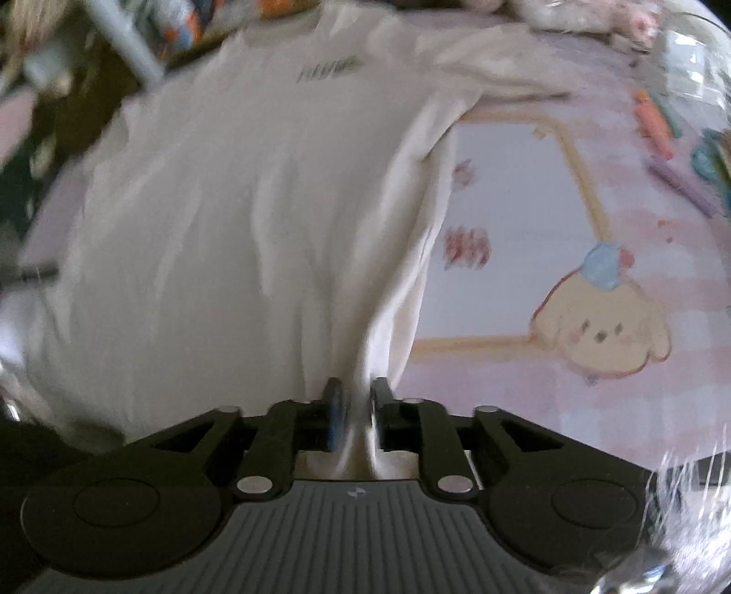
**the camera and the spot at pixel x=251, y=163 more than 10cm apart?**
Yes.

**Can you tell how much farther the camera is from the spot at pixel x=423, y=449 than from the spot at pixel x=271, y=541 in cm?**
2.7cm.

**How far are the spot at pixel x=101, y=295 and the spot at pixel x=423, y=449 from each other in cm?**
33.9cm.

**What's the z-distance of the spot at pixel x=384, y=201 from the camera in cm?**
22.4cm.

**I want to know how far the spot at pixel x=536, y=279 is from the camera. Answer in cm.**
18.6cm.

**If I drew a straight line from the spot at pixel x=384, y=201 to the spot at pixel x=251, y=163, how long would it be in cm?**
14.4cm.

